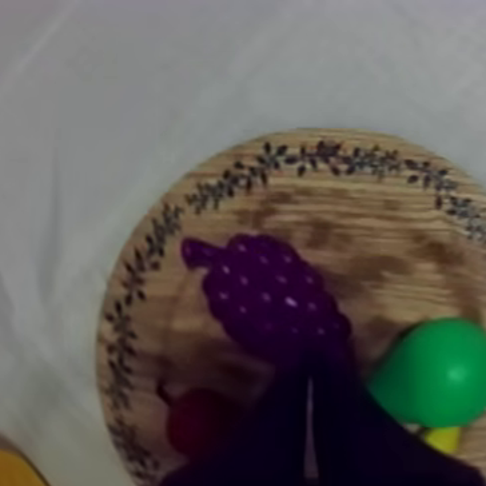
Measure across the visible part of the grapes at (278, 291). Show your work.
Actual size ≈ 6.7 cm
Edges: (222, 326), (314, 270)
Size in pixels = sqrt((314 - 222)^2 + (326 - 270)^2) = 108 px
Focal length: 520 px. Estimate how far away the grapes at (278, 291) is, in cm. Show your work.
Distance from the camera = focal length * actual size / size in pixels = 520 * 6.7 / 108 = 32.3 cm
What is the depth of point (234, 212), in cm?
36.5
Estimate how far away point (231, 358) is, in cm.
35.7
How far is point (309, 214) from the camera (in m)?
0.360
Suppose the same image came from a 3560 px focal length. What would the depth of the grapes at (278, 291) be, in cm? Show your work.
Distance from the camera = focal length * actual size / size in pixels = 3560 * 6.7 / 108 = 220.9 cm
